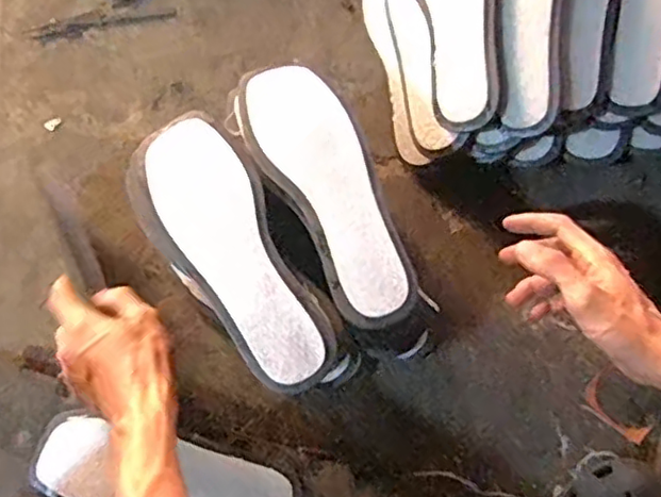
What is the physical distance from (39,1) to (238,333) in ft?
1.721

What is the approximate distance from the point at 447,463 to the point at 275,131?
0.338 m

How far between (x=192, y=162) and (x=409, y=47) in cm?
26.6

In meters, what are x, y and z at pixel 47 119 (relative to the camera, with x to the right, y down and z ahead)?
(-0.311, -0.142, 0.726)

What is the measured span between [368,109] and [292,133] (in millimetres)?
200

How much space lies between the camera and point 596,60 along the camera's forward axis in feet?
1.982

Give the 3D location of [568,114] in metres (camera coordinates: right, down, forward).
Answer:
(0.223, -0.126, 0.608)

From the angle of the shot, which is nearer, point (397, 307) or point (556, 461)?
point (397, 307)

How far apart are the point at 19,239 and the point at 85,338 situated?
208 mm

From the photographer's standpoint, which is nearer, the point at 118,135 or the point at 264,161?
the point at 264,161

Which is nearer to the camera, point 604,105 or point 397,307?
point 397,307

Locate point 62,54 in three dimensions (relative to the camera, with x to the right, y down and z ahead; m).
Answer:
(-0.306, -0.221, 0.750)

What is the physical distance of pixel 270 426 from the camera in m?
0.617

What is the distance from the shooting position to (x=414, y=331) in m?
0.643

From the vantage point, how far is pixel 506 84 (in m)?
0.604

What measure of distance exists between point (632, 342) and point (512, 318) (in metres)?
0.167

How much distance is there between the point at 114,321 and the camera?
1.766ft

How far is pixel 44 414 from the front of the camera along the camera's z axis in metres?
0.614

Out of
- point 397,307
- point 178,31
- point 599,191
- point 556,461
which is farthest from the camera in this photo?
point 178,31

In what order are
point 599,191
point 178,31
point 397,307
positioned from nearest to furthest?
point 397,307 < point 599,191 < point 178,31

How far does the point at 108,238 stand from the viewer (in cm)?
67.8

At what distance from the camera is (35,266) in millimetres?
675

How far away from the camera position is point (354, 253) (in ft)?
1.665
